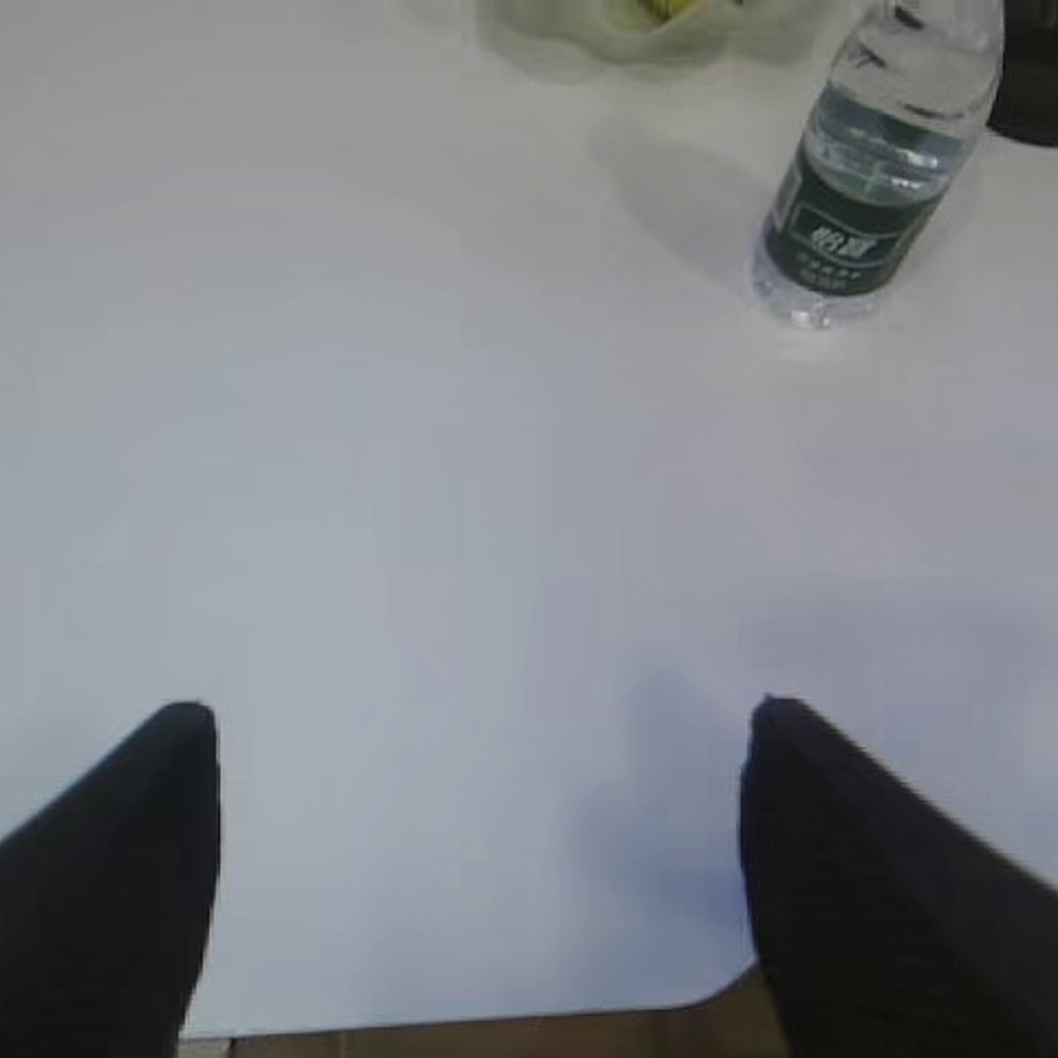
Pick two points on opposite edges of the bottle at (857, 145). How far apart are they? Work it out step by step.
Actual size ~ 5.4 cm
Edge pixels: (809, 124), (946, 184)
Size in the image = sqrt((946 - 809)**2 + (184 - 124)**2) = 150 px
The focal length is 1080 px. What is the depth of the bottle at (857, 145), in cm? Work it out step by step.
Distance from the camera = focal length * actual size / size in the image = 1080 * 5.4 / 150 = 38.9 cm
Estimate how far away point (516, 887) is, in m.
0.36
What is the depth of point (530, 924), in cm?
35.6
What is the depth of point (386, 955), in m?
0.35
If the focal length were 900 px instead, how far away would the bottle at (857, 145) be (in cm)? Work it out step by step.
Distance from the camera = focal length * actual size / size in the image = 900 * 5.4 / 150 = 32.4 cm
